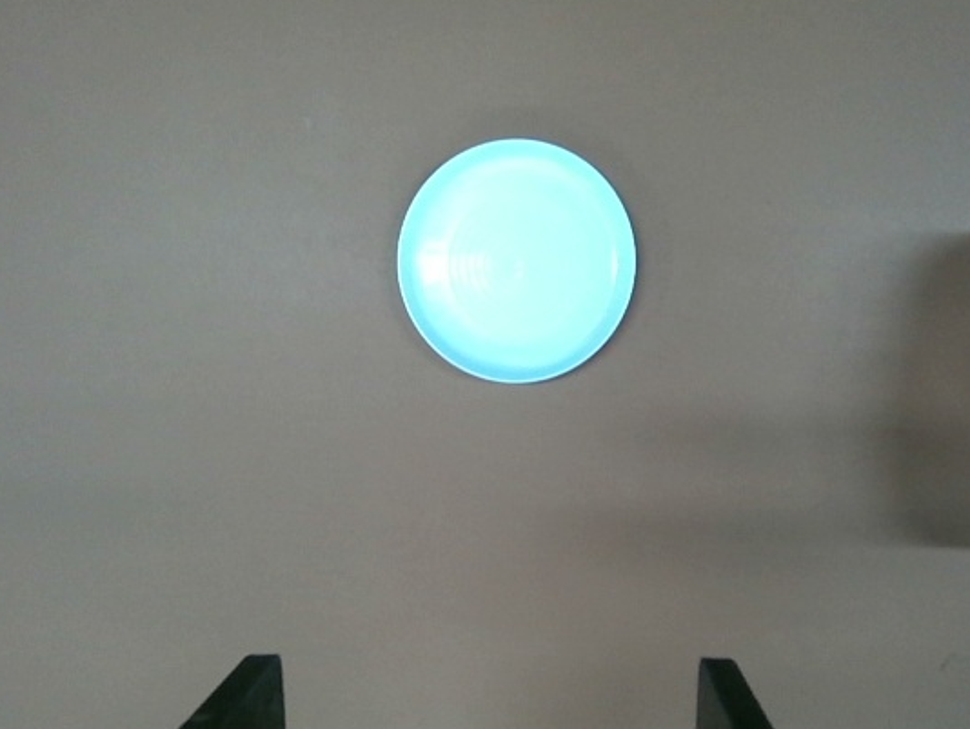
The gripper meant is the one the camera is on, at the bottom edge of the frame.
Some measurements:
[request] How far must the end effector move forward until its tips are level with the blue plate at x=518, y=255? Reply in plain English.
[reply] The forward distance from the fingertips along the approach axis to the blue plate at x=518, y=255 is 16.2 in.
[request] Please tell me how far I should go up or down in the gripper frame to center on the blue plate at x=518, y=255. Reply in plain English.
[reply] In the gripper's own frame, the vertical correction needed to align with the blue plate at x=518, y=255 is 6.6 in up.
